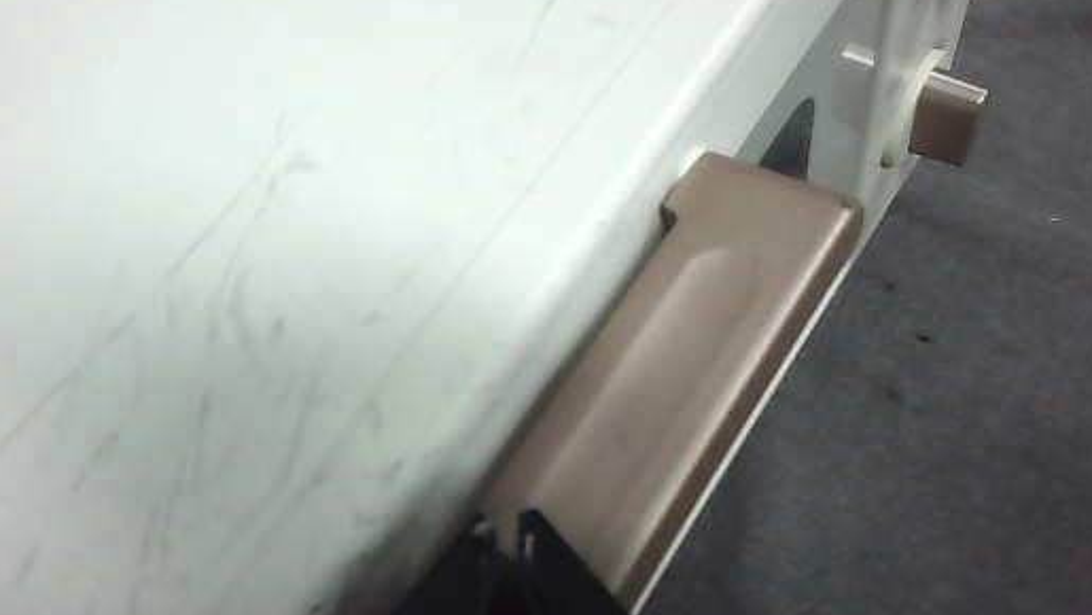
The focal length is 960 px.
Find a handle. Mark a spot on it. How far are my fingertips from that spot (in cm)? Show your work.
Where the fingertips would meet: pixel (515, 542), depth: about 12.3 cm
Handle: pixel (705, 353), depth: about 13.7 cm
Forward = object depth - fingertip depth = 13.7 - 12.3 = 1.4 cm
Right of the fingertips: about 2.7 cm
Down from the fingertips: about -2.4 cm
Distance = sqrt(forward^2 + right^2 + down^2) = sqrt(1.4^2 + 2.7^2 + (-2.4)^2) = 3.9 cm
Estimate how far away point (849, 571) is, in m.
0.304
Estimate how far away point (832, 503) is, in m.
0.316
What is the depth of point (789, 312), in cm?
13.7
